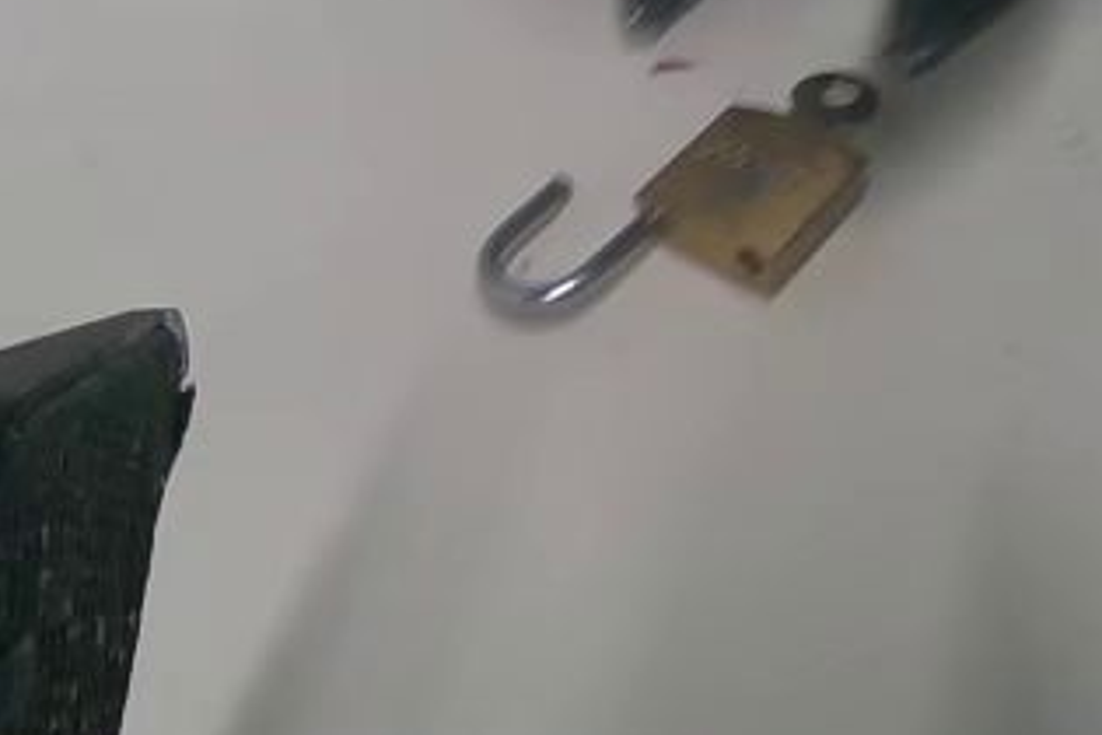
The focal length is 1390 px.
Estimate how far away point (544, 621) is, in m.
0.152
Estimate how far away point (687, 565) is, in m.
0.153
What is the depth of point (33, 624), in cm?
7.3
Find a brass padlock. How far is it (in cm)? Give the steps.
Position in the image: (760, 187)
Opposite edges: (494, 307), (862, 155)
Apparent span = √((862 - 494)² + (307 - 155)²) = 398 px
Actual span ≈ 5.2 cm
Distance = focal length × actual span / apparent span = 1390 × 5.2 / 398 = 18.2 cm
